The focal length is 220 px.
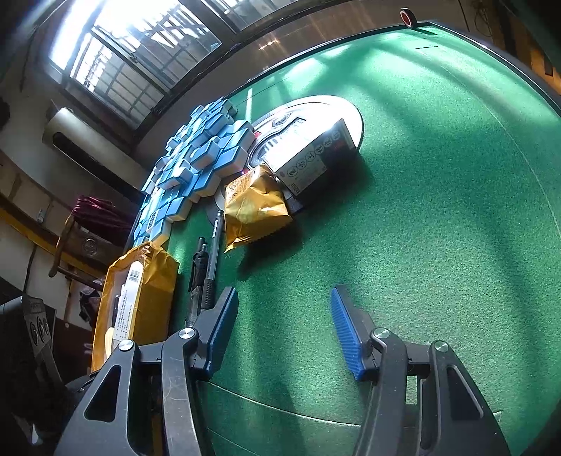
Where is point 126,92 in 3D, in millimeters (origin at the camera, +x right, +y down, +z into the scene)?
(-1373, -1288, 1199)

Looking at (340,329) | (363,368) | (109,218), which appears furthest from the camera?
(109,218)

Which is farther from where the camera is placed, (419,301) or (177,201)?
(177,201)

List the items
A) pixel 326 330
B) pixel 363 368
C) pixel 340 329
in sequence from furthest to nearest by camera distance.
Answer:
1. pixel 326 330
2. pixel 340 329
3. pixel 363 368

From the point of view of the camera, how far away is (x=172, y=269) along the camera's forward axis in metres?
0.23

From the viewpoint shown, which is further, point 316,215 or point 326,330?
point 316,215

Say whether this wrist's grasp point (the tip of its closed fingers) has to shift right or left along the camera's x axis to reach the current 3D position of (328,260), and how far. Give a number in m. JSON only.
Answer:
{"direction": "right", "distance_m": 0.031}

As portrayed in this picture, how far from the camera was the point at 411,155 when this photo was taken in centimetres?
14.4

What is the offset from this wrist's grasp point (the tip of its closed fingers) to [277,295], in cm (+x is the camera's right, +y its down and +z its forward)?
(-0.4, 0.7, 2.9)

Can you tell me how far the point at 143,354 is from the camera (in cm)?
6.4

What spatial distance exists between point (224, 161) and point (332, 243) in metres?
0.19

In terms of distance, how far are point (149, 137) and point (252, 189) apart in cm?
180.3

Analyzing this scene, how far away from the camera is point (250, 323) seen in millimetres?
159

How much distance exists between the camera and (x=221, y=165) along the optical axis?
0.861 ft

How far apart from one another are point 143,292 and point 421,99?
14.17 inches

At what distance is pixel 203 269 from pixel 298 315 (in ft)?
0.38

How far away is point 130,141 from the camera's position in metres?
1.44

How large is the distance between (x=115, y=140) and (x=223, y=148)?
1.87 metres

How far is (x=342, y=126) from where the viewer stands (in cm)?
16.0

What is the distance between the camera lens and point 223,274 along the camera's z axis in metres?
0.20

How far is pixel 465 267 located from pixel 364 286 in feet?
0.22

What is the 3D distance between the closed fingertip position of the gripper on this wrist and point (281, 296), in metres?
0.03

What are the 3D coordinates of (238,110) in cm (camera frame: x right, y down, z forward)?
(-9.8, -29.0, 42.3)

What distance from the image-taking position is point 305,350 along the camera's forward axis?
127 millimetres

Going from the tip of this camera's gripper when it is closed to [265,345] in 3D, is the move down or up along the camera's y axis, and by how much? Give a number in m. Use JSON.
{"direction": "down", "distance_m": 0.042}

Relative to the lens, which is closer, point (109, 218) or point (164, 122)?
point (109, 218)

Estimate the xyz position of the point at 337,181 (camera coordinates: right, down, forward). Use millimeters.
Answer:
(47, -48, 175)
